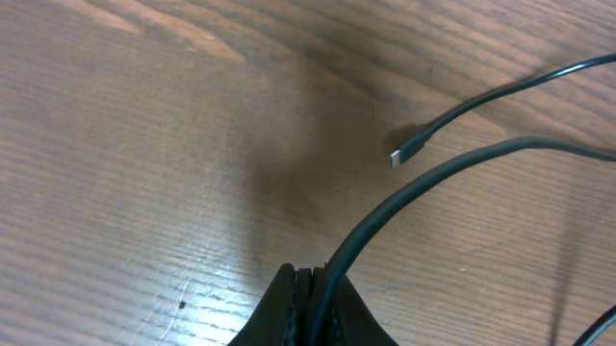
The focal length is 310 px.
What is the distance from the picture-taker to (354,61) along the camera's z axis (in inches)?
7.22

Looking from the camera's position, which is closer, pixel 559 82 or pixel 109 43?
pixel 109 43

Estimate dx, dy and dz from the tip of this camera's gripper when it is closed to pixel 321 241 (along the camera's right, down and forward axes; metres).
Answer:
(0.007, 0.003, 0.073)

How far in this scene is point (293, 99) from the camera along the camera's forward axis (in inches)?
6.96

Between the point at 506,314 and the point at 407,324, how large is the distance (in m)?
0.058

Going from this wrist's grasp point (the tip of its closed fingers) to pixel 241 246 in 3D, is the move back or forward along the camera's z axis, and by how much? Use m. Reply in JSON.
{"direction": "forward", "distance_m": 0.069}

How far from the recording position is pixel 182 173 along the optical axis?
16.6 centimetres

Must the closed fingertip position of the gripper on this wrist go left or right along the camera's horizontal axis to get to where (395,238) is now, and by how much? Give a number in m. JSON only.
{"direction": "right", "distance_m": 0.047}

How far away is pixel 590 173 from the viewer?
0.188 m

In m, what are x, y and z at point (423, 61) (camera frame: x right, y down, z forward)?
(0.068, -0.067, 0.188)

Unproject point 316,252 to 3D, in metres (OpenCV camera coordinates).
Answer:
(0.003, 0.042, 0.167)

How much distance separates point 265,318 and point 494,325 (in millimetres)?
165

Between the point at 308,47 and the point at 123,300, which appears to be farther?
the point at 308,47

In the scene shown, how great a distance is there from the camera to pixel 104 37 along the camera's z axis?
172 millimetres

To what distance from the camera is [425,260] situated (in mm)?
172

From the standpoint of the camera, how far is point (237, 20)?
0.590 ft

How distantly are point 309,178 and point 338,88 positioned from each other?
0.179ft

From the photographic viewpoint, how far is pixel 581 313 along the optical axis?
0.580ft

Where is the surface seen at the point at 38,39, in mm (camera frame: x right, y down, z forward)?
(-148, -73, 168)

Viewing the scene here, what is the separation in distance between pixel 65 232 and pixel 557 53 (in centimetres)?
30.4

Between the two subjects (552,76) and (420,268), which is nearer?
(420,268)

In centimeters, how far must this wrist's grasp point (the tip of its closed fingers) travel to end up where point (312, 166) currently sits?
8.6

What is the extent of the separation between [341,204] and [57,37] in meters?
0.180

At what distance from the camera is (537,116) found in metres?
0.190

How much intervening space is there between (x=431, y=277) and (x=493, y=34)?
0.155 meters
